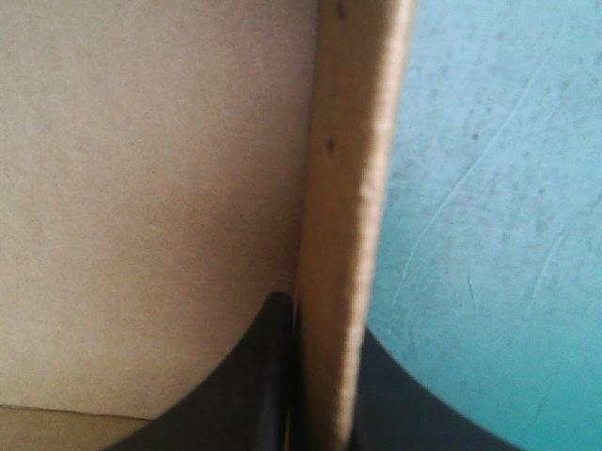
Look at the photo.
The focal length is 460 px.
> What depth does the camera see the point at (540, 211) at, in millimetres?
165
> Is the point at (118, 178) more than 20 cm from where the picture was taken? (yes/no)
No
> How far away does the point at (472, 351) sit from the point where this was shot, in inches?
6.9
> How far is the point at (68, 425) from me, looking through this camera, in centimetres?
17.3
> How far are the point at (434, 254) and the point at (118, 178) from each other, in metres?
0.114
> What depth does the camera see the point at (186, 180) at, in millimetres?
161
